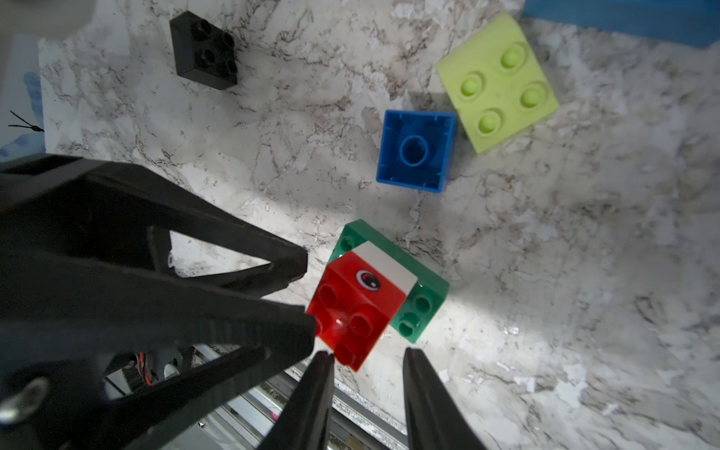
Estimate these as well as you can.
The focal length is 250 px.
1. Is the curved lime brick at column 501, row 94 left or right of the robot hand? Format: JSON
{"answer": "right"}
2. How far does the curved lime brick at column 501, row 94 lie from the point of view of this shot, in mm? Format: JSON
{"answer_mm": 101}
3. How far vertically does the curved lime brick at column 501, row 94 sit from the gripper's forward line, in the gripper's own frame, in mm? Format: JSON Use signs: + is down.
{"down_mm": -86}
